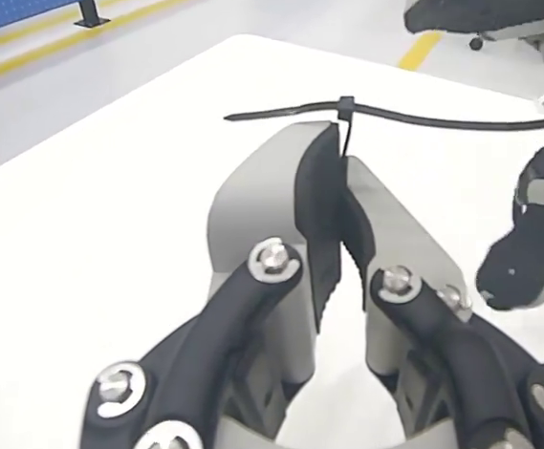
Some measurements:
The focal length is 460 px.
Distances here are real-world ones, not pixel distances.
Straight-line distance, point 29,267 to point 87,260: 5 cm.
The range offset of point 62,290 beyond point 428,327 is 33 cm.
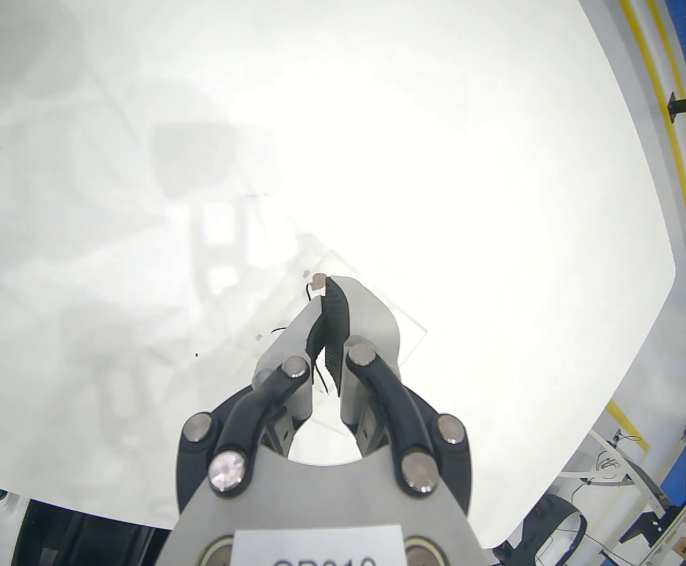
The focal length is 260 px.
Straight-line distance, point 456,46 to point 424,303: 20 cm.
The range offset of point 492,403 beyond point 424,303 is 6 cm.
